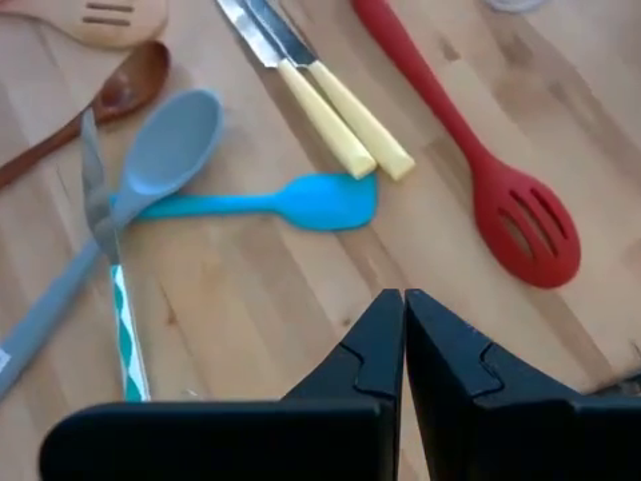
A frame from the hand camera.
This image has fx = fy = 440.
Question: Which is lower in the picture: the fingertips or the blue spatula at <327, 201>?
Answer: The fingertips.

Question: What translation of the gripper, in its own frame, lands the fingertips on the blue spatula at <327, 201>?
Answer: Left 3.9 cm, down 2.4 cm, forward 18.5 cm.

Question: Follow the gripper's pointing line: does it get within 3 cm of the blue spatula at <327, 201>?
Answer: Nope.

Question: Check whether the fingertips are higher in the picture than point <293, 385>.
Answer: Yep.

